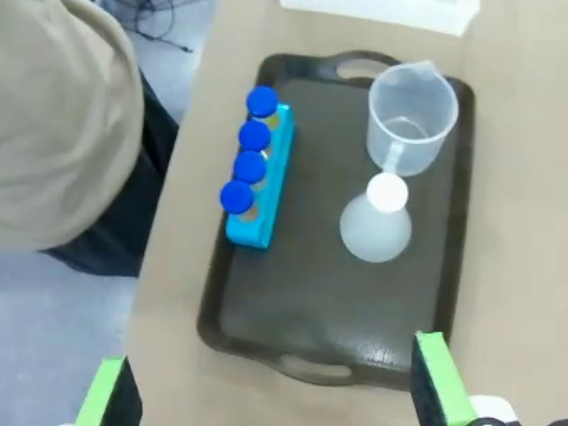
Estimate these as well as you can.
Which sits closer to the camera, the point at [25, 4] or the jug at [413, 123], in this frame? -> The point at [25, 4].
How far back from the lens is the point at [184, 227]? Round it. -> 63 centimetres.
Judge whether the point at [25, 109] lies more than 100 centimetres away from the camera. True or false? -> False.
